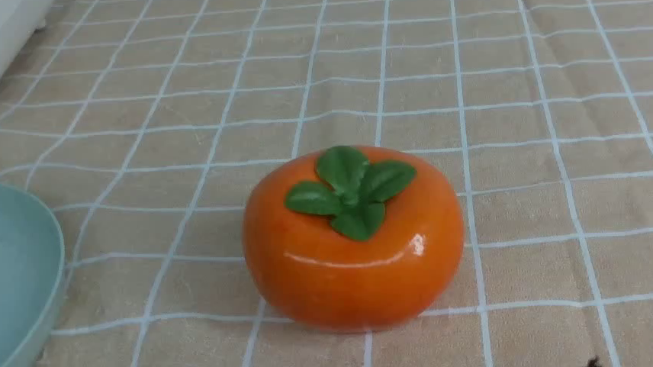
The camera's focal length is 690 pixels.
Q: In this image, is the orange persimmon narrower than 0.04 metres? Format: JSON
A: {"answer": false}
